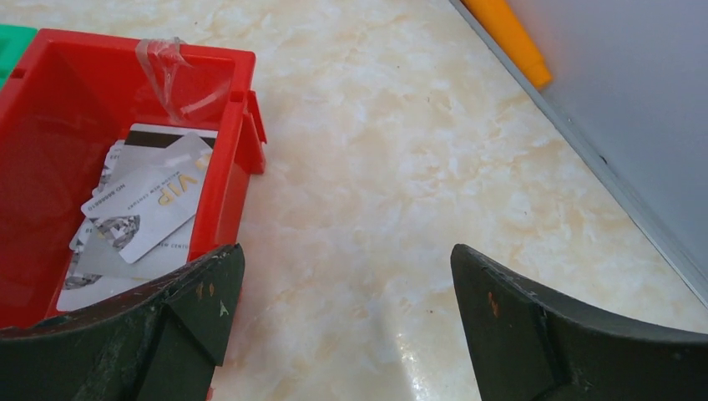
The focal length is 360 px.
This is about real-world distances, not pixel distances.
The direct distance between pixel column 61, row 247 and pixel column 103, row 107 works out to 94 millimetres.
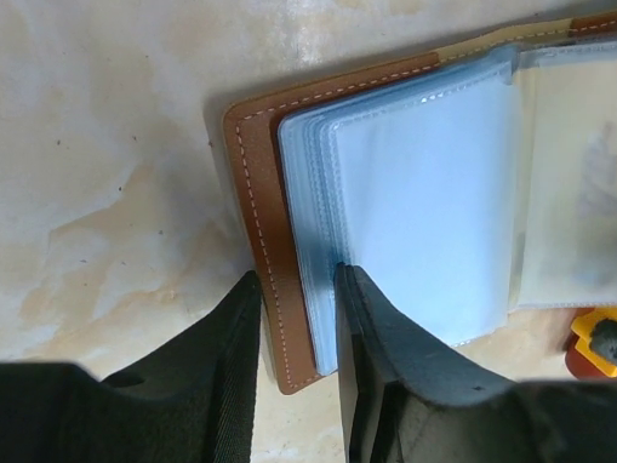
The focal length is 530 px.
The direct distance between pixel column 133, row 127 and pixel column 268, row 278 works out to 56 millimetres.
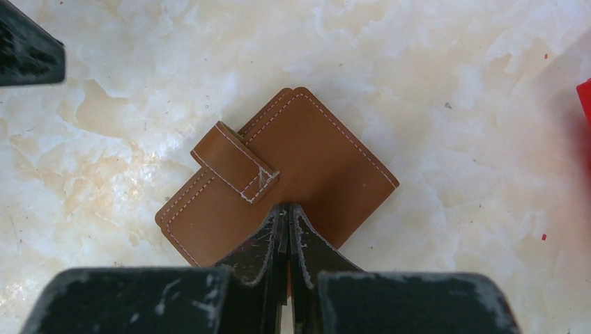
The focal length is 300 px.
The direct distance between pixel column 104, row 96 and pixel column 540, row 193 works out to 251 millimetres.
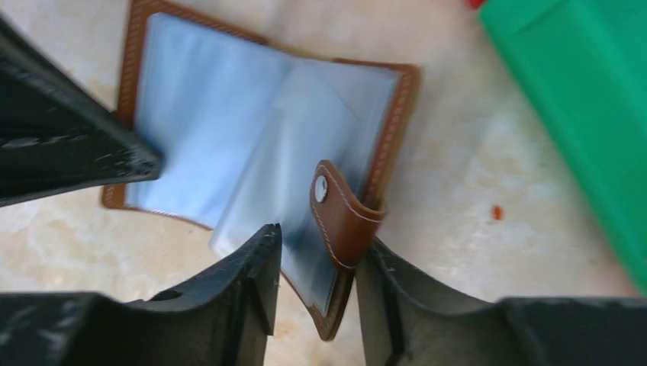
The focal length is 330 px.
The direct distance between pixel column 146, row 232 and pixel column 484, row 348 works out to 200 millimetres.
